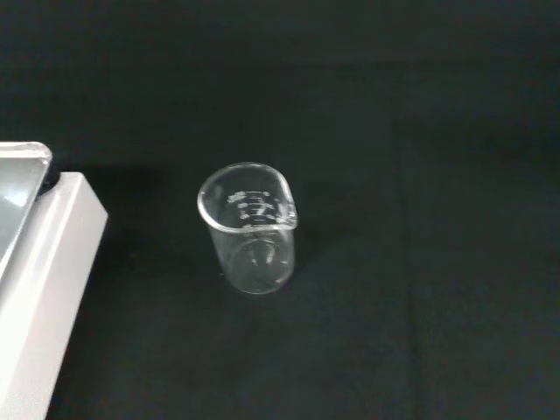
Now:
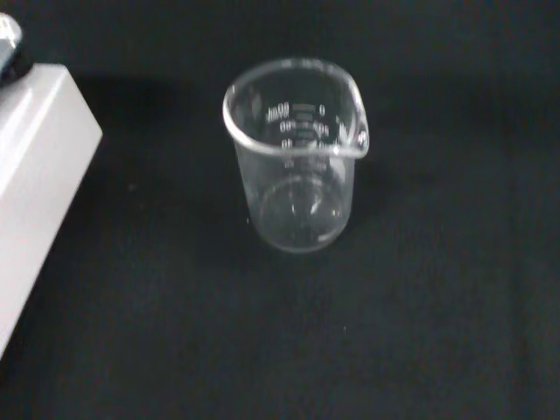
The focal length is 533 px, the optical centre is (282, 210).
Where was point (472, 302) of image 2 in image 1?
[381, 319]
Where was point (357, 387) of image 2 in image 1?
[304, 385]
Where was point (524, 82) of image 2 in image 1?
[418, 153]
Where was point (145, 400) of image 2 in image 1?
[157, 408]
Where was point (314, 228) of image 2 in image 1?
[269, 276]
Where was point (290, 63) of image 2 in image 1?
[241, 166]
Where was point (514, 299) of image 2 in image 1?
[411, 315]
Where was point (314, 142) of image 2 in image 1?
[264, 214]
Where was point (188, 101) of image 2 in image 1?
[171, 183]
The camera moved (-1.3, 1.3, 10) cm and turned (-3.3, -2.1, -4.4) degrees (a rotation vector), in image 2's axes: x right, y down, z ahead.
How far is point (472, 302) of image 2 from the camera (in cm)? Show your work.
Match in image 1: (381, 319)
Lens distortion: small
Without the rotation = (381, 319) rotated by (3.3, 2.1, 4.4) degrees = (393, 296)
Disparity in x = 393 - 472 = -79 px
Pixels from centre = 393 - 282 = 111 px
Depth = (focal length * move right - pixels from centre * move ahead) / disparity = (533 * (-1.3) - 111 * 10) / (-79) = (-692.9 - 1110) / (-79) = -1802.9 / (-79) = 22.8 cm
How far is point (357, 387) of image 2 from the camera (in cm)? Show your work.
Match in image 1: (304, 385)
Lens distortion: small
Without the rotation = (304, 385) rotated by (3.3, 2.1, 4.4) degrees = (311, 354)
Disparity in x = 311 - 357 = -46 px
Pixels from centre = 311 - 282 = 29 px
Depth = (focal length * move right - pixels from centre * move ahead) / disparity = (533 * (-1.3) - 29 * 10) / (-46) = (-692.9 - 290) / (-46) = -982.9 / (-46) = 21.4 cm
